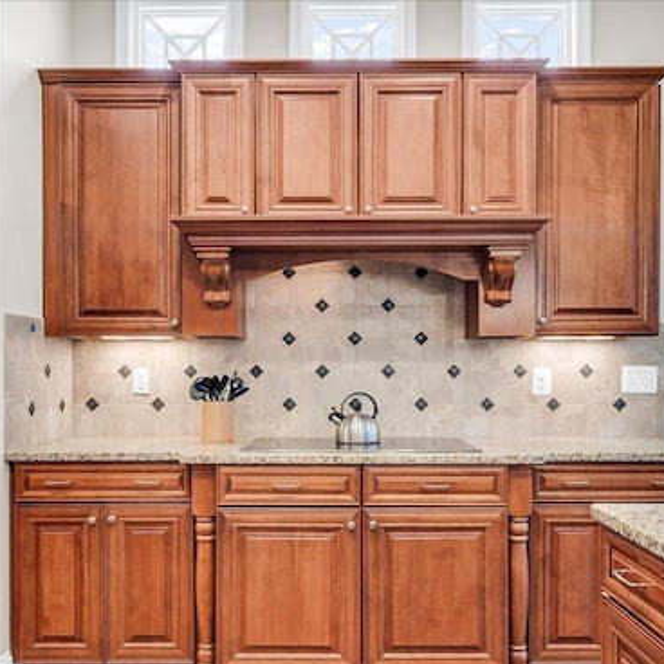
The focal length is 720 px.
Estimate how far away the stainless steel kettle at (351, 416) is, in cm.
304.3
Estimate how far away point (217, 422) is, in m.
3.189
